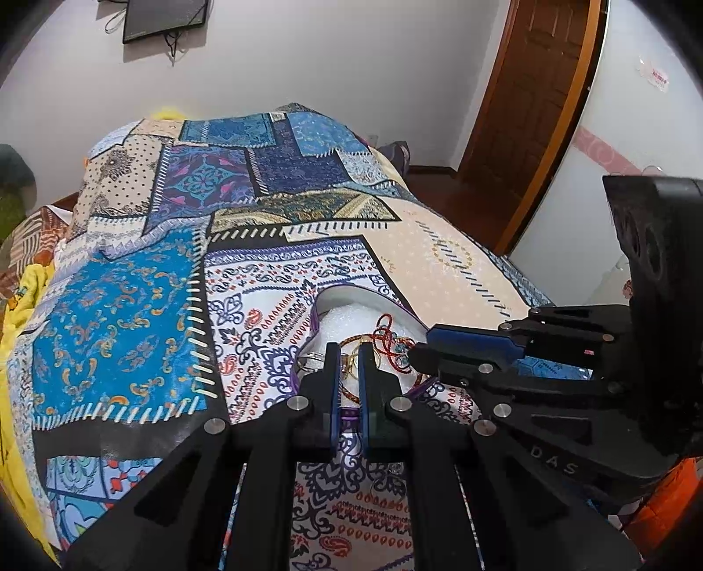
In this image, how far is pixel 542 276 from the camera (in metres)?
1.01

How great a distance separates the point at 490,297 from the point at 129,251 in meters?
0.47

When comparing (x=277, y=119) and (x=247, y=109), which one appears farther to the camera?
(x=247, y=109)

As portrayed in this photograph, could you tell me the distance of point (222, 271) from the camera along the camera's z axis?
220 millimetres

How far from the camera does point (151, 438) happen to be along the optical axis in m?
0.12

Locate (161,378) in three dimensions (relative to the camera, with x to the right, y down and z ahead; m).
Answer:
(-0.137, 0.069, 0.150)

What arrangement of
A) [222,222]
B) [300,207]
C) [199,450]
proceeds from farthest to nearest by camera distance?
[300,207], [222,222], [199,450]

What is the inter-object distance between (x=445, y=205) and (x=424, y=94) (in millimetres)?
809

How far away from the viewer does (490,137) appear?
1.61 meters

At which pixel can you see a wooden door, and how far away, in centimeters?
(535, 101), 115.4 centimeters

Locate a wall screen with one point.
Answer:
[164, 17]

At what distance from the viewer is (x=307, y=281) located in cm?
24.2

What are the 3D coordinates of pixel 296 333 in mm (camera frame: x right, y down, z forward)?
(-42, 38, 199)

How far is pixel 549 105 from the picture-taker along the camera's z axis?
1075mm

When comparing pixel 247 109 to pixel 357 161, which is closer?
pixel 357 161

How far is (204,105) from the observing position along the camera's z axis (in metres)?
0.97

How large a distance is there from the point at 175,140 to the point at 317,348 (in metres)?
0.62

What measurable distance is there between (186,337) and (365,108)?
1665mm

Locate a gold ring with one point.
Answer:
[346, 362]

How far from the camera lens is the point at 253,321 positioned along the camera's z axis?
19.3cm
